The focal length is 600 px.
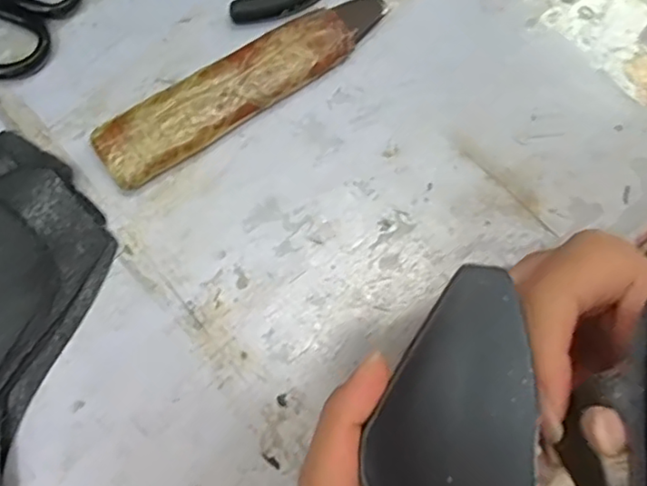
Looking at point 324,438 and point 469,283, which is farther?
point 469,283

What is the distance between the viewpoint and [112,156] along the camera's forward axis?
0.310 m

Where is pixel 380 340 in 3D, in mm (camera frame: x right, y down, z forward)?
(27, 49, 329)

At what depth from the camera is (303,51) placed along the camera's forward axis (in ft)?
1.125

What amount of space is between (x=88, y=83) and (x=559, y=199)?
0.278 meters

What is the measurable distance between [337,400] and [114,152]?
18.3 centimetres

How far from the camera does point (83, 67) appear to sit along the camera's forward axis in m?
0.335

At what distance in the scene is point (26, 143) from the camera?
0.316 m

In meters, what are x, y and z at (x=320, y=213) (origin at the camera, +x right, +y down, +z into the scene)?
(-0.004, -0.017, 0.340)

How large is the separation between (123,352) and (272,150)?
0.454 feet

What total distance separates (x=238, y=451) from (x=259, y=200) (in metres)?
0.131

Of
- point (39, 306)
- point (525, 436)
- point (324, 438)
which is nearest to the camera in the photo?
point (324, 438)

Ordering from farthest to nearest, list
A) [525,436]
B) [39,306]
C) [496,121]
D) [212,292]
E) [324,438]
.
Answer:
1. [496,121]
2. [212,292]
3. [39,306]
4. [525,436]
5. [324,438]

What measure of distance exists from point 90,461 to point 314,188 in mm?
183

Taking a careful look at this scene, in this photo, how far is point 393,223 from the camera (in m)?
0.346

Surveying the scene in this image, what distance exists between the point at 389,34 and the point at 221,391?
232 millimetres

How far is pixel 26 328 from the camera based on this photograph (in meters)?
0.284

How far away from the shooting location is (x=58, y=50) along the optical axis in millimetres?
334

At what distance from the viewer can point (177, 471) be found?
0.975 feet

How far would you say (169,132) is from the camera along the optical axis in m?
0.317

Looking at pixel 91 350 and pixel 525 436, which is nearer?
pixel 525 436

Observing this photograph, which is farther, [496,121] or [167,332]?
[496,121]

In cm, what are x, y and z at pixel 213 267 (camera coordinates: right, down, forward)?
(-6.1, 1.3, 32.2)
